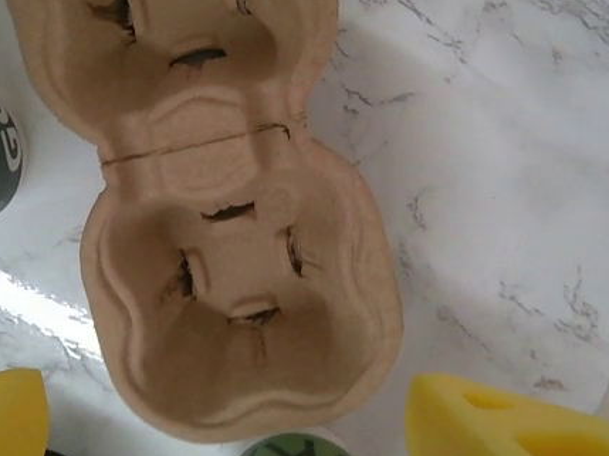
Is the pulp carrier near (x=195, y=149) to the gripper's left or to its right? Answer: left
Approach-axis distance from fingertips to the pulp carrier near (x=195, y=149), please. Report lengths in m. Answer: 0.102 metres
